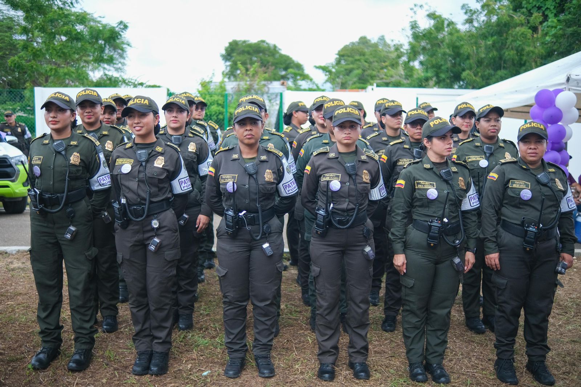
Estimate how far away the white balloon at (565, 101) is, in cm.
695.3
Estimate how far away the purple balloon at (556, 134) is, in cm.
693.0
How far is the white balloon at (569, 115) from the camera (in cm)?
711.3
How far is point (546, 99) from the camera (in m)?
7.121
